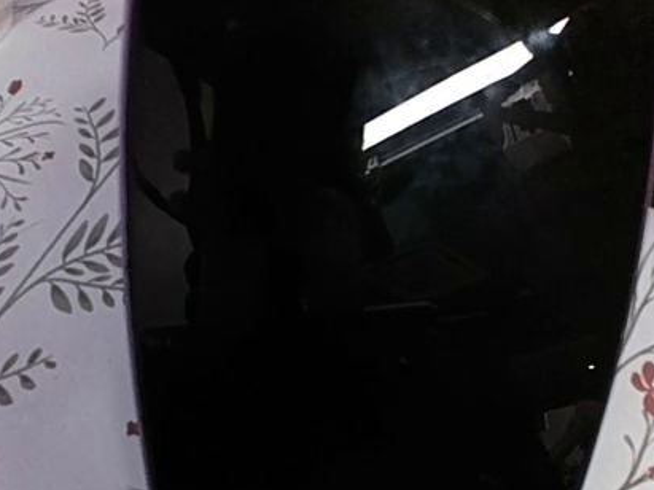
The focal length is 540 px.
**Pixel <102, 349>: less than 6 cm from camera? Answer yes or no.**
no

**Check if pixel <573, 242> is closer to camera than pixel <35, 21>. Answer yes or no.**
yes

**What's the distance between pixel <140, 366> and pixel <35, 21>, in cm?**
19.9

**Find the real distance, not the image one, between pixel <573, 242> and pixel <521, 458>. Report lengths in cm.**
3.4

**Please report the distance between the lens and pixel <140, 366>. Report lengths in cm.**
6.8

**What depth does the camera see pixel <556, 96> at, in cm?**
6.1

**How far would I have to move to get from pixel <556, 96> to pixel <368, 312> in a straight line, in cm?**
3.6

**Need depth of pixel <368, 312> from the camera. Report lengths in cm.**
6.6

